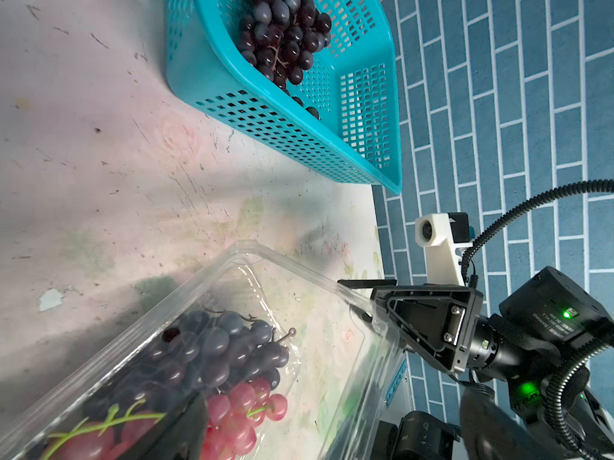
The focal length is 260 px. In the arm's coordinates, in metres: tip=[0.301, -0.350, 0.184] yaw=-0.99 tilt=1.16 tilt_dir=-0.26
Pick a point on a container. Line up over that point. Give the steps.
Container: at (335, 377)
Spot straight below the gripper: (124, 348)
Offset right in the picture ≈ 0.287 m
Offset up in the picture ≈ -0.084 m
Picture right, in the arm's axes = (cos(yaw), sin(yaw)) = (cos(-0.99), sin(-0.99)) = (0.549, -0.836)
Picture up, in the arm's axes = (-sin(yaw), cos(yaw)) = (0.836, 0.549)
Move = offset right × picture right + offset up × picture up = 0.287 × (0.549, -0.836) + (-0.084) × (0.836, 0.549) = (0.087, -0.286) m
New position = tip + move = (0.301, -0.350) + (0.087, -0.286) = (0.388, -0.636) m
Distance to move = √(0.087² + (-0.286)²) = 0.299 m
Lined up before moving (within 0.02 m)? 0.299 ≥ 0.02, so no
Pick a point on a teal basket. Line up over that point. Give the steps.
Teal basket: at (347, 146)
Spot straight below the gripper: (124, 348)
Offset right in the picture ≈ 0.122 m
Offset up in the picture ≈ 0.172 m
Picture right, in the arm's axes = (cos(yaw), sin(yaw)) = (cos(-0.99), sin(-0.99)) = (0.549, -0.836)
Picture up, in the arm's axes = (-sin(yaw), cos(yaw)) = (0.836, 0.549)
Move = offset right × picture right + offset up × picture up = 0.122 × (0.549, -0.836) + 0.172 × (0.836, 0.549) = (0.211, -0.008) m
New position = tip + move = (0.301, -0.350) + (0.211, -0.008) = (0.512, -0.358) m
Distance to move = √(0.211² + (-0.008)²) = 0.211 m
Lined up before moving (within 0.02 m)? 0.211 ≥ 0.02, so no
